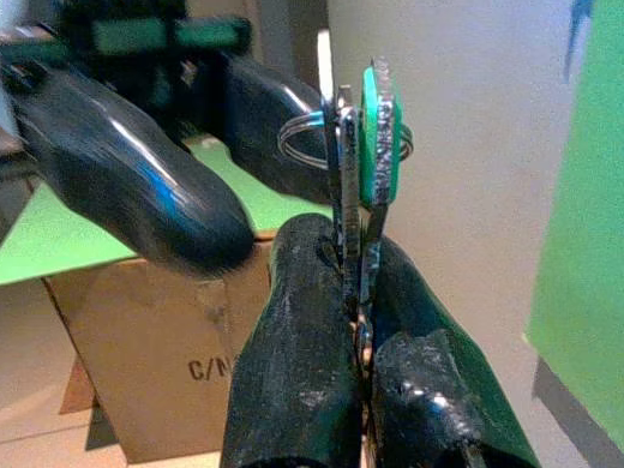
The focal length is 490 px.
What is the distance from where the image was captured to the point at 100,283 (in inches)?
31.12

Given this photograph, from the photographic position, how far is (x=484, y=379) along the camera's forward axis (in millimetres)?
63

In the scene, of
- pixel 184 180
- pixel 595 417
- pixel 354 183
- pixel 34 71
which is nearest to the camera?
pixel 354 183

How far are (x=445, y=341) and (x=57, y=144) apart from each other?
0.086 meters

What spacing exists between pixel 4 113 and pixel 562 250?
303 mm

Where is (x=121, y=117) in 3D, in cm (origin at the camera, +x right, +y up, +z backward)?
(-4.0, 2.4, -9.7)

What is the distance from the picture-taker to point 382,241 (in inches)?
3.23

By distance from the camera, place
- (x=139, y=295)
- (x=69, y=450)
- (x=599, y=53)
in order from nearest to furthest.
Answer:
(x=599, y=53), (x=139, y=295), (x=69, y=450)

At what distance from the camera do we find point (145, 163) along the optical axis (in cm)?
9.1

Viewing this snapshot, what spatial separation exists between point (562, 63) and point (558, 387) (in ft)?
0.744

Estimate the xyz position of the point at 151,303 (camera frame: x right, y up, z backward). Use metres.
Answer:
(-0.273, -0.117, -0.809)

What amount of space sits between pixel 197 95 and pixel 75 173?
0.060 metres

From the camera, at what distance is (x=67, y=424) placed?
1080mm

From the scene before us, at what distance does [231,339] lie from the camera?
84.7 centimetres

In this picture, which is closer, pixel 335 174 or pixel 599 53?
pixel 335 174

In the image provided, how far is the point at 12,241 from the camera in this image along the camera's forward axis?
843 millimetres

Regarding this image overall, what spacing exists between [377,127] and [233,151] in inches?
3.48

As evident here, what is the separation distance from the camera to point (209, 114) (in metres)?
0.151

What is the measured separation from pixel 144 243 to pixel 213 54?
79 millimetres

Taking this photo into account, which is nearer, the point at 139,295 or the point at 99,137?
the point at 99,137

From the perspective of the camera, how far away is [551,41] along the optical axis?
29.6cm

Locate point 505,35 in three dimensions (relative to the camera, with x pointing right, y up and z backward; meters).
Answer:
(0.140, 0.144, -0.343)

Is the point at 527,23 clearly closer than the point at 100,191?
No
